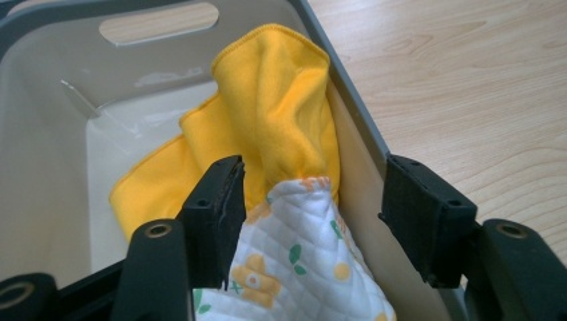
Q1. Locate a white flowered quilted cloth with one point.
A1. (294, 261)

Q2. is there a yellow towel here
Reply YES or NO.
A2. YES

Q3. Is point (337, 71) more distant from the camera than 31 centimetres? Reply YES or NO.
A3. NO

